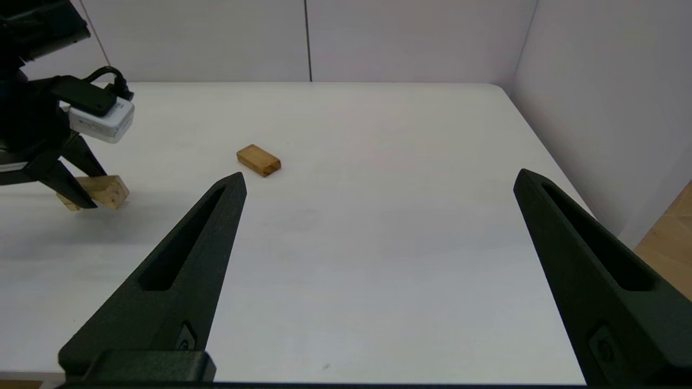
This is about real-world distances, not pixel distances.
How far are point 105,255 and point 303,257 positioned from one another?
0.19 metres

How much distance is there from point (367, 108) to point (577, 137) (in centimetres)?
30.8

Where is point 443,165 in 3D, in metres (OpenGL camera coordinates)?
(0.125, 0.042, -0.453)

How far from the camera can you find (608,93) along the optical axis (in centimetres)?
41.4

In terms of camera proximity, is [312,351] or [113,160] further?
[113,160]

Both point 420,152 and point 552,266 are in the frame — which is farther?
point 420,152

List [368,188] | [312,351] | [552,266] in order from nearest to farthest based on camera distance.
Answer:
1. [552,266]
2. [312,351]
3. [368,188]

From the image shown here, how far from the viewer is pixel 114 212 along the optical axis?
0.39 m

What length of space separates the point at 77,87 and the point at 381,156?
33.1cm

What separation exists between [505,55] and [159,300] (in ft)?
2.29

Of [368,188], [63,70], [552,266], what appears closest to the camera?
[552,266]

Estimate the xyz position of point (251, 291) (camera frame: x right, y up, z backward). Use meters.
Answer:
(-0.083, -0.082, -0.304)

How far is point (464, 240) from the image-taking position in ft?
1.14

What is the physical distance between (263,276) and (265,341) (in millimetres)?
65

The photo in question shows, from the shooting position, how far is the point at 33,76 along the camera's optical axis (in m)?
0.70

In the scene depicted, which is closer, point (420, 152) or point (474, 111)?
point (420, 152)

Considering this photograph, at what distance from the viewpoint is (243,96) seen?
63.3 centimetres

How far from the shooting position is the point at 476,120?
0.55 m

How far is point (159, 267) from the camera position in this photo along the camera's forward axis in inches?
3.23

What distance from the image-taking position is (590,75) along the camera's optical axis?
17.54 inches

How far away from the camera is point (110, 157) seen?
479mm

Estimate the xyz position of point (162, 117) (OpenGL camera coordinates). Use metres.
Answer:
(-0.303, 0.132, -0.572)

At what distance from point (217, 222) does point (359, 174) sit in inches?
13.66
